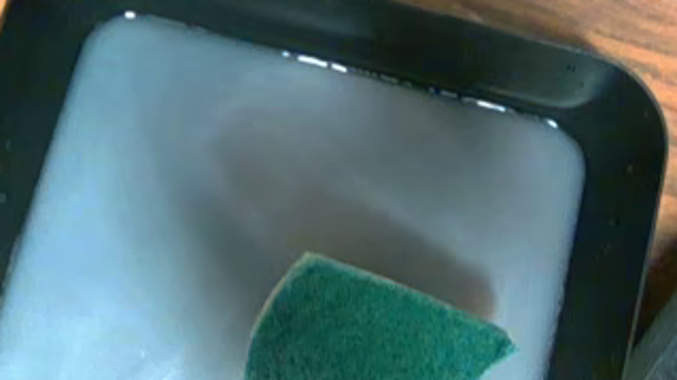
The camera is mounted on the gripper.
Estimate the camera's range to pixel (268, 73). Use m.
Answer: 0.230m
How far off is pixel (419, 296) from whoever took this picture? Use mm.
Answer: 189mm
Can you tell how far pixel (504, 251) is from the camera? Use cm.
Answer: 22.4cm
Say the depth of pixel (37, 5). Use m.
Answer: 0.201m
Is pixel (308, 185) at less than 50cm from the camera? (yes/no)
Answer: yes
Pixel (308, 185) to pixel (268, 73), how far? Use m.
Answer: 0.040m
